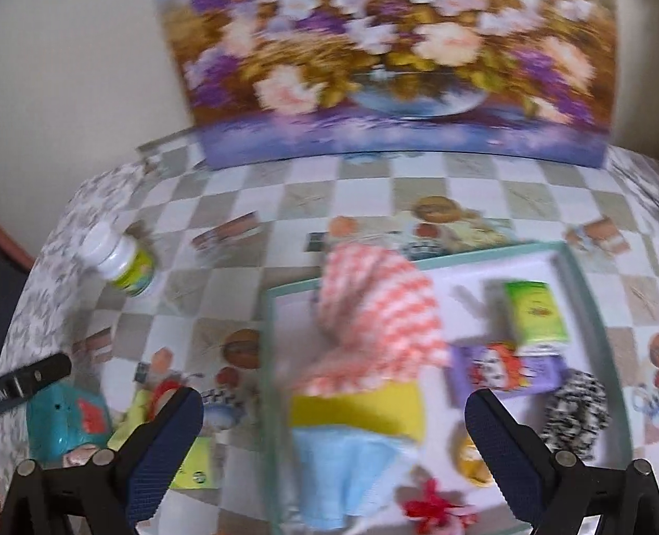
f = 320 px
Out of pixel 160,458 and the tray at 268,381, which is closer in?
Pixel 160,458.
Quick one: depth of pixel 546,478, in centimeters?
Roughly 5.1 cm.
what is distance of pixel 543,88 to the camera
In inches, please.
Roughly 11.2 in.
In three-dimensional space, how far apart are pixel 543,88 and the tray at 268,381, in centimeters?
Roughly 44.8 cm.
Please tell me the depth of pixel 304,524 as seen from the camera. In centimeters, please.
Roughly 19.3 cm.
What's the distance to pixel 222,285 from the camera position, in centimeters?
Roughly 33.8 cm.
